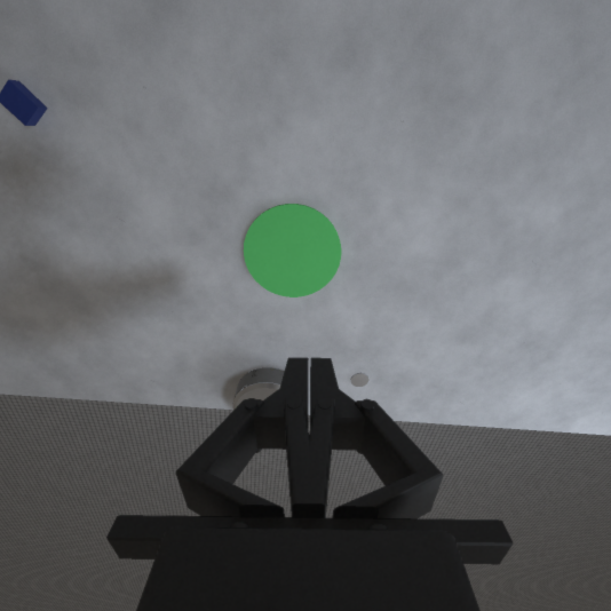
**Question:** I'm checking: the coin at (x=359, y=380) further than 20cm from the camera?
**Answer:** yes

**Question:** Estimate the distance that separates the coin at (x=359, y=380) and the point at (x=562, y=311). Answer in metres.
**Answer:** 0.246m

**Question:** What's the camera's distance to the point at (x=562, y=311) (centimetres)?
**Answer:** 35.2cm

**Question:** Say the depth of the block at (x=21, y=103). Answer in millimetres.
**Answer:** 240mm

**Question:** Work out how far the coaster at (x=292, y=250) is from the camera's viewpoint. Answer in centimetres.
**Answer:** 30.8cm

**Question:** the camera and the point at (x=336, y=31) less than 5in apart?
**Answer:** no

